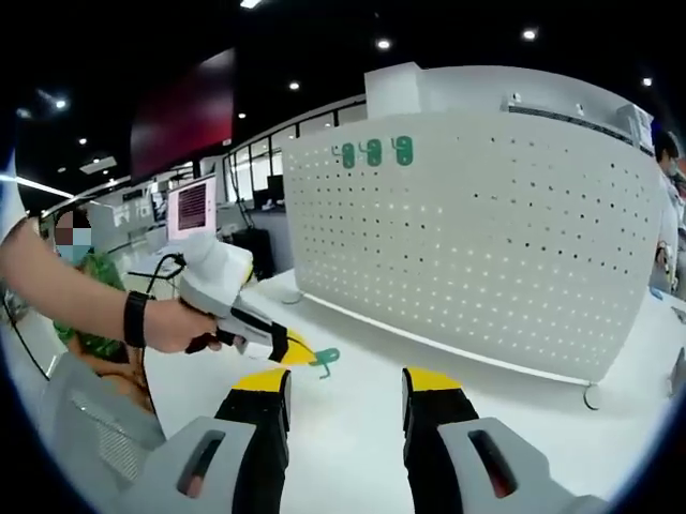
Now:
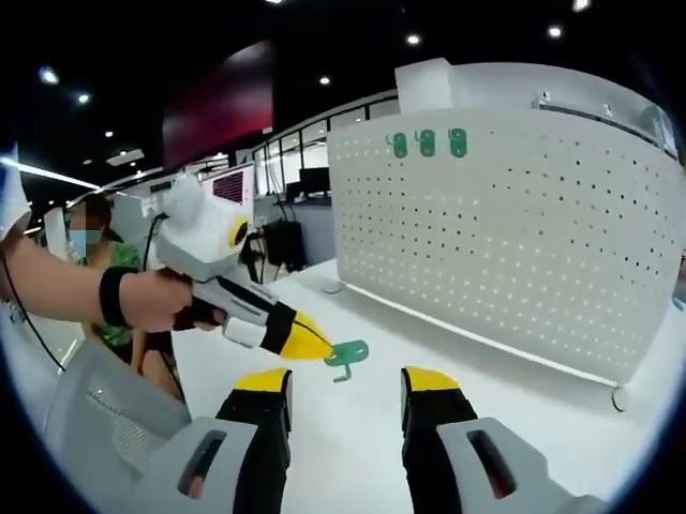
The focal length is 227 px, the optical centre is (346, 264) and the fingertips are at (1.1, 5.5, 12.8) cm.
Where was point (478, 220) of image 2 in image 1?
[433, 228]
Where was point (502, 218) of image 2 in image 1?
[463, 226]
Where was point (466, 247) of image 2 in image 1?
[421, 256]
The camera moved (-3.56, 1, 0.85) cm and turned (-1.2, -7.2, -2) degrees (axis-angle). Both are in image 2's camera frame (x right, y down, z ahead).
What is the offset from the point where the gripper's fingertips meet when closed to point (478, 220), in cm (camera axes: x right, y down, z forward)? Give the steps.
Same point in image 1: (433, 228)
Lens distortion: too large to triangulate
Estimated depth: about 28.3 cm
Right of the camera: about 19.0 cm
Down from the camera: about -6.5 cm
From the fingertips = (right, down, depth) - fingertips = (19.0, -6.5, 28.3) - (1.1, 5.5, 12.8) = (17.9, -12.0, 15.5) cm
Would closing now pinch that exact spot? no
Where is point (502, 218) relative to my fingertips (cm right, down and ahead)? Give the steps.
Same point in image 1: (463, 226)
Lens distortion: too large to triangulate
Estimated depth: about 25.5 cm
Right of the camera: about 21.4 cm
Down from the camera: about -6.4 cm
From the fingertips = (right, down, depth) - fingertips = (21.4, -6.4, 25.5) - (1.1, 5.5, 12.8) = (20.3, -11.9, 12.7) cm
Would closing now pinch that exact spot? no
